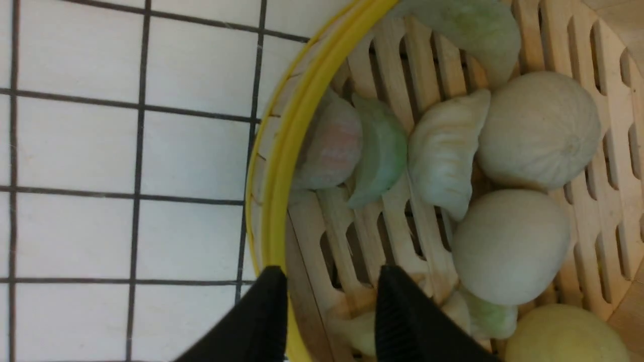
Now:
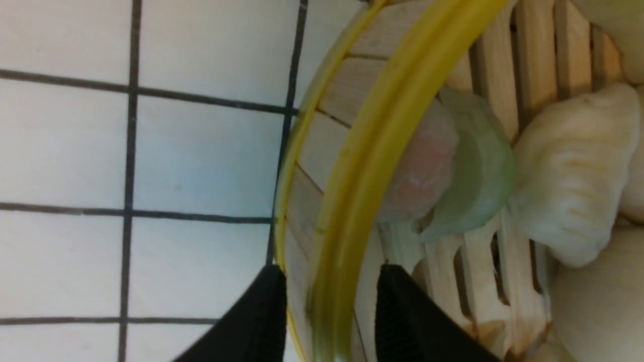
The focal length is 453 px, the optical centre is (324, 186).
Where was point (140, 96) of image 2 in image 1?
[146, 111]
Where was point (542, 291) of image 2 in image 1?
[451, 250]
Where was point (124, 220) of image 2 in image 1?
[134, 202]
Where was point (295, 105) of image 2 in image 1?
[257, 116]
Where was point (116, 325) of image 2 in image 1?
[127, 285]
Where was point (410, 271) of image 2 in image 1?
[344, 231]
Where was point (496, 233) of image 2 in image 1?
[408, 202]
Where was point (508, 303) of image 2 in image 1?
[425, 259]
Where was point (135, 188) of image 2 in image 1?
[142, 178]
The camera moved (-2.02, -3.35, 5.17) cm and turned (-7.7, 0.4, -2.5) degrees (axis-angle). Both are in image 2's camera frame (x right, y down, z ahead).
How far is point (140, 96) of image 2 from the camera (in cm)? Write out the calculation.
In image 1: (146, 111)
Lens distortion: small
Without the rotation = (146, 111) rotated by (7.7, -0.4, 2.5) degrees = (141, 38)
Parallax in y = 38 − 96 = -58 px
Pixels from centre = 38 − 186 = -148 px
Depth = (focal length × move down − pixels from centre × move ahead) / parallax = (453 × (-3.35) − (-148) × 5.17) / (-58) = (-1517.55 − (-765.16)) / (-58) = -752.39 / (-58) = 13.0 cm
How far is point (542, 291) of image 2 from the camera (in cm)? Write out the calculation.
In image 1: (451, 250)
Lens distortion: small
Without the rotation = (451, 250) rotated by (7.7, -0.4, 2.5) degrees = (445, 194)
Parallax in x = 445 − 542 = -97 px
Pixels from centre = 445 − 324 = 121 px
Depth = (focal length × move right − pixels from centre × move ahead) / parallax = (453 × (-2.02) − 121 × 5.17) / (-97) = (-915.06 − 625.57) / (-97) = -1540.63 / (-97) = 15.9 cm
